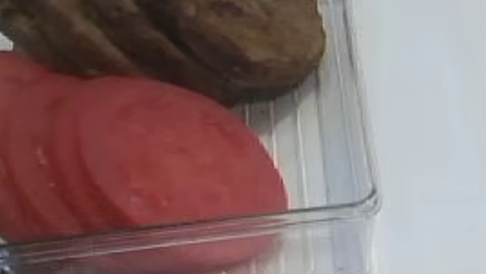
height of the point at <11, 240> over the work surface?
It's 4.7 centimeters up.

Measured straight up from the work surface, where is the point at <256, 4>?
Its height is 3.7 centimeters.

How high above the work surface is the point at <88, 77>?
It's 4.4 centimeters up.

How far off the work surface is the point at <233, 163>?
Its height is 2.5 centimeters.

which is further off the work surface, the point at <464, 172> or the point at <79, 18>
The point at <79, 18> is higher.

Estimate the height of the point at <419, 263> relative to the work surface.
Its height is 0.0 centimeters.

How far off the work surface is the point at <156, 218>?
It's 4.3 centimeters up.

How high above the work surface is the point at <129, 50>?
Its height is 4.8 centimeters.

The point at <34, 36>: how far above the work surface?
It's 5.8 centimeters up.

